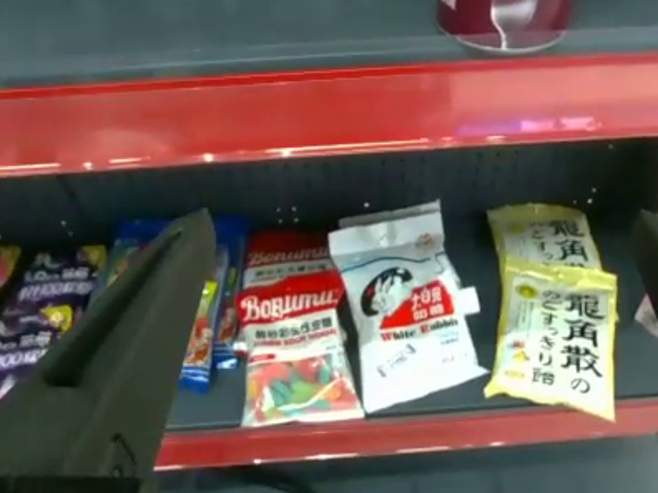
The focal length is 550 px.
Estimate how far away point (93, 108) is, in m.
0.242
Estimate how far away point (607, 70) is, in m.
0.255
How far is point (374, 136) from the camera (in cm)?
25.6
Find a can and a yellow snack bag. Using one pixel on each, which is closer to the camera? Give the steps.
Can: at (504, 7), depth: about 23.8 cm
Yellow snack bag: at (559, 299), depth: about 63.6 cm
Depths: 23.8 < 63.6
Answer: can
